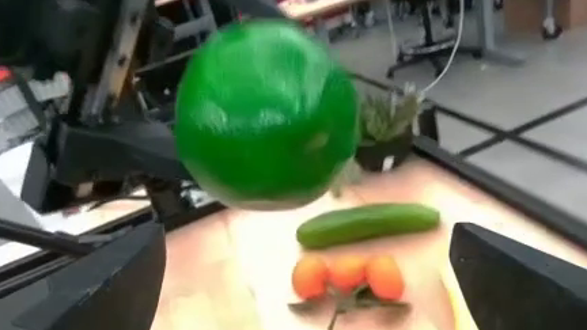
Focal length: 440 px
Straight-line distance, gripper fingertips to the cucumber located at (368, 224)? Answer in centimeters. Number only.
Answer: 41
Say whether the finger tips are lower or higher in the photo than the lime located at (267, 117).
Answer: lower
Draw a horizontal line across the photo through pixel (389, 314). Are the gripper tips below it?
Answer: no
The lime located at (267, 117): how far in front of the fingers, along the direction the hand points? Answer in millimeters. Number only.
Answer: 25
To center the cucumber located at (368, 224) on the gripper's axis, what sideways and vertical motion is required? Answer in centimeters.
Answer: right: 11, down: 18
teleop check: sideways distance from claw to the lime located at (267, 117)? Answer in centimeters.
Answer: left: 1
